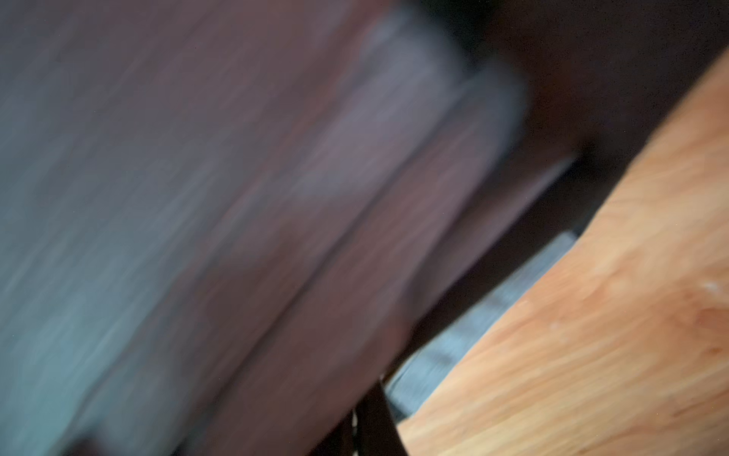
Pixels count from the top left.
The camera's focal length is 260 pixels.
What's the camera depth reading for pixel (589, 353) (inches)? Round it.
5 inches or so.
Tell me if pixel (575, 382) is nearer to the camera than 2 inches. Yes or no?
no
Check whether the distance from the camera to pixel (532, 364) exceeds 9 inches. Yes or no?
no
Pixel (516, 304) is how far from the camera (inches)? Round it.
Around 5 inches.
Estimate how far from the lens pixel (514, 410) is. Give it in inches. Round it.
Close to 5 inches.
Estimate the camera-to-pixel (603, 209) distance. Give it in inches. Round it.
Somewhere near 5 inches.
